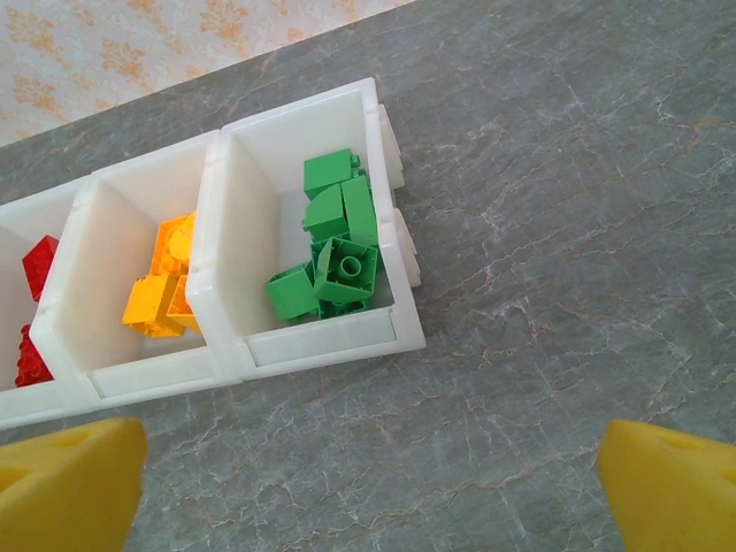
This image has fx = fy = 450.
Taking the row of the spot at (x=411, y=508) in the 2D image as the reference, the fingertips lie above it.
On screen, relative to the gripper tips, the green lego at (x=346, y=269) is higher.
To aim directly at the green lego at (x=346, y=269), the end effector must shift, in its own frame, down.
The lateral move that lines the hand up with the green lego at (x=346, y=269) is 1.7 centimeters left.
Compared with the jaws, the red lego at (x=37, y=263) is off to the left.
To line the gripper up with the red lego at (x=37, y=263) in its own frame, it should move 28.8 centimeters left and 8.8 centimeters down.
